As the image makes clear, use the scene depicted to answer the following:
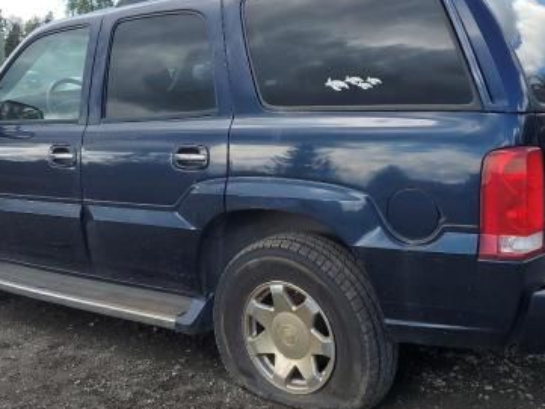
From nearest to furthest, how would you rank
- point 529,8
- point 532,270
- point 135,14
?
point 532,270 < point 529,8 < point 135,14

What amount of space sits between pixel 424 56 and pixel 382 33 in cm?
21

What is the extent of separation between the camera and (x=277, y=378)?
124 inches

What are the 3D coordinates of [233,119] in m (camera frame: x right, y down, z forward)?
(-0.17, -0.38, 3.10)

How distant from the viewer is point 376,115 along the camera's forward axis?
273 centimetres

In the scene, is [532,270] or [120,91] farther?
[120,91]

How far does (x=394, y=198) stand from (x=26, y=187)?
2.23 meters

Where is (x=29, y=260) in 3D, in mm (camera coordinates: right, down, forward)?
(-1421, 325, 4094)

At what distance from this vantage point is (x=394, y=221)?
265 centimetres

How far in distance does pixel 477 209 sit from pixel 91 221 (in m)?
2.01

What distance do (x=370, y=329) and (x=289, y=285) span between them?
0.39 metres

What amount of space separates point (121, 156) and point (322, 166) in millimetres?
1137

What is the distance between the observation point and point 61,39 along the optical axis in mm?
3940

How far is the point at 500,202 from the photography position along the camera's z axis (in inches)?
96.1

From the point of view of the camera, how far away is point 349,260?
286cm

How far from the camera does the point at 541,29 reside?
2.94 metres

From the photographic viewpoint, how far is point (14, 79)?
13.7 feet

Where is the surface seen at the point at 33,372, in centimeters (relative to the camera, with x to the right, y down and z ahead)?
(-126, 88, 370)

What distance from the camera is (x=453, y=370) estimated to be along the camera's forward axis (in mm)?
3422

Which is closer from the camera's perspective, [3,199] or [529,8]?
[529,8]

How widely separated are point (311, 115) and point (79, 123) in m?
1.44

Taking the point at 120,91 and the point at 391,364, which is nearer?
the point at 391,364

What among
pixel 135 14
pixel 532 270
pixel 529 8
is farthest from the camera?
pixel 135 14
